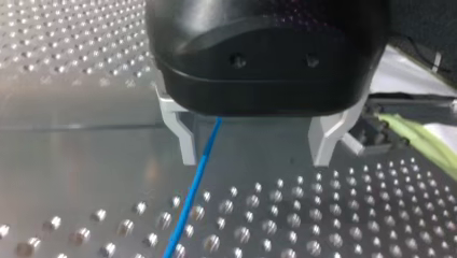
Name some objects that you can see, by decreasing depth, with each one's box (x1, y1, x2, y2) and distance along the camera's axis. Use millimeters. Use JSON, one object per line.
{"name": "white paper sheet", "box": [371, 46, 457, 97], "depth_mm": 636}
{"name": "yellow-green fabric", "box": [378, 114, 457, 181], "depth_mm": 365}

